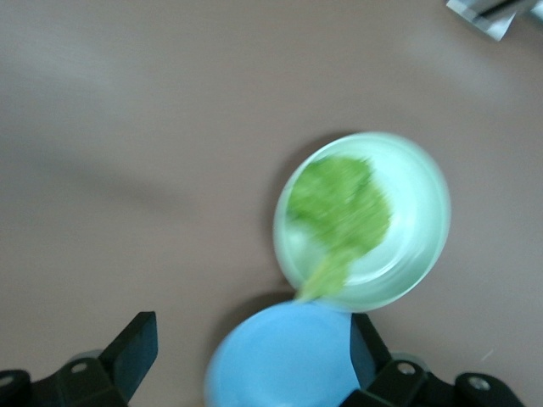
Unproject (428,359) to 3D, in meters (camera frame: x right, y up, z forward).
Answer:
(0.204, -0.202, 0.432)

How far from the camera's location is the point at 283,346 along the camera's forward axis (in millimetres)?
384

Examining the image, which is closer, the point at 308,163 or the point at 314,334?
the point at 308,163

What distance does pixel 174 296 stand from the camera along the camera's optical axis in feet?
1.206

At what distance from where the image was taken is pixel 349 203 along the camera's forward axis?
0.355 meters

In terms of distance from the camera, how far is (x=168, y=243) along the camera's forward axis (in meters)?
0.357

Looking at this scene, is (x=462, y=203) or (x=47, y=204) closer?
(x=47, y=204)

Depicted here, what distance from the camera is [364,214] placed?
361 mm

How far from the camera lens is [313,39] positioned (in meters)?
0.344

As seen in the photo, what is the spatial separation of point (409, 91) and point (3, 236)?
1.500 ft

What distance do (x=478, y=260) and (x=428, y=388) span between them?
387 millimetres

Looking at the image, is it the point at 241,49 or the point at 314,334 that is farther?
the point at 314,334

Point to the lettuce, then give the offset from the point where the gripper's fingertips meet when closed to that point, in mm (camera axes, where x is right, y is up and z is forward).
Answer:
(339, 208), offset (81, 61, 189)

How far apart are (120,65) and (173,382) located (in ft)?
1.161

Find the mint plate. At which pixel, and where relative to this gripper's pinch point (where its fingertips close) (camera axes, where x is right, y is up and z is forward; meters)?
[421,195], offset (0.180, 0.076, 0.213)

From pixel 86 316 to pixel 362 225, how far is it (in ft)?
1.047

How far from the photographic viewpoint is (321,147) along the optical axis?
36.5cm

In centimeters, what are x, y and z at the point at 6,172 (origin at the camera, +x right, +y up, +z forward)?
(-26.4, 3.4, 32.1)

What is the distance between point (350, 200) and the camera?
0.355 metres
